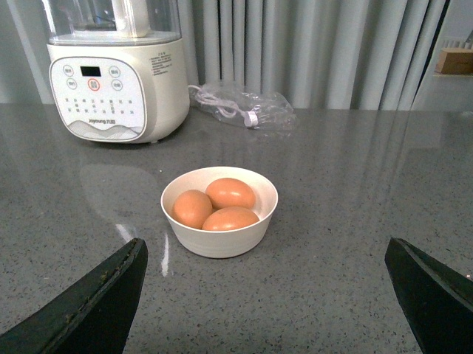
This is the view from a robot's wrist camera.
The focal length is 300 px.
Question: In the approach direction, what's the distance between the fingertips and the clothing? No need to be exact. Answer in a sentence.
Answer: I can't tell, because I don't see any clothing.

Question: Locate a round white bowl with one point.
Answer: 218,240

